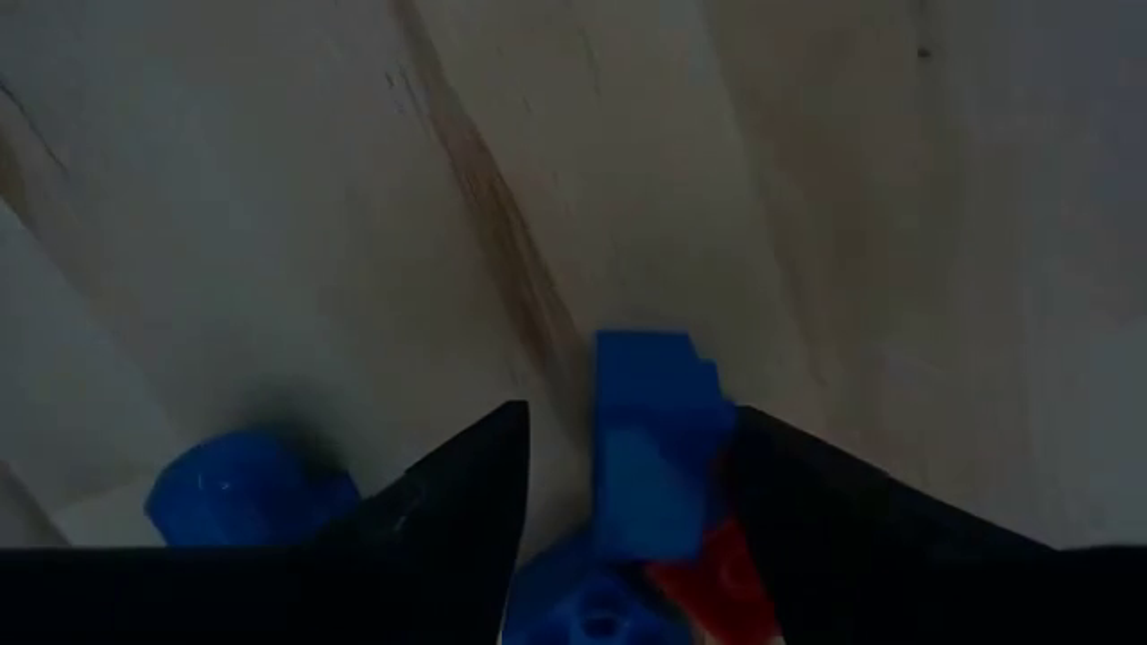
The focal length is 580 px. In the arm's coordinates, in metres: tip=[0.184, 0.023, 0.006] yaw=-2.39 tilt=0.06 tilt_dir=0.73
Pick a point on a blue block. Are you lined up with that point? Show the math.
Blue block: pixel (664, 411)
Going straight down, the gripper lands at: (634, 424)
Offset right in the image ~ 0.005 m
Offset up in the image ~ 0.005 m
Image right, in the arm's axes = (cos(yaw), sin(yaw)) = (cos(-2.39), sin(-2.39)) = (-0.731, -0.683)
Image up, in the arm's axes = (-sin(yaw), cos(yaw)) = (0.683, -0.731)
Move = offset right * image right + offset up * image up = 0.005 * (-0.731, -0.683) + 0.005 * (0.683, -0.731) = (0.000, -0.007) m
New position = tip + move = (0.184, 0.023) + (0.000, -0.007) = (0.184, 0.016) m
Distance to move = sqrt(0.000**2 + (-0.007)**2) = 0.007 m
Lined up (within 0.02 m)? 0.007 < 0.02, so yes
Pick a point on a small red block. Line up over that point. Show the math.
Small red block: pixel (710, 584)
Going straight down, the gripper lands at: (634, 424)
Offset right in the image ~ 0.017 m
Offset up in the image ~ -0.036 m
Image right, in the arm's axes = (cos(yaw), sin(yaw)) = (cos(-2.39), sin(-2.39)) = (-0.731, -0.683)
Image up, in the arm's axes = (-sin(yaw), cos(yaw)) = (0.683, -0.731)
Move = offset right * image right + offset up * image up = 0.017 * (-0.731, -0.683) + (-0.036) * (0.683, -0.731) = (-0.037, 0.015) m
New position = tip + move = (0.184, 0.023) + (-0.037, 0.015) = (0.147, 0.038) m
Distance to move = sqrt((-0.037)**2 + 0.015**2) = 0.040 m
Lined up before moving (within 0.02 m)? 0.040 >= 0.02, so no
